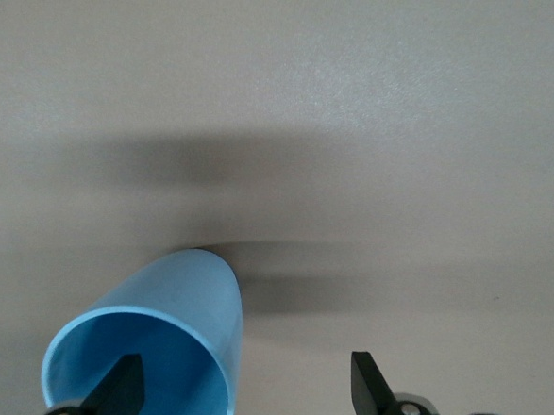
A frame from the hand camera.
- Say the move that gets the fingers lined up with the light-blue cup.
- Move the gripper 2.6 cm to the left and 3.1 cm up.
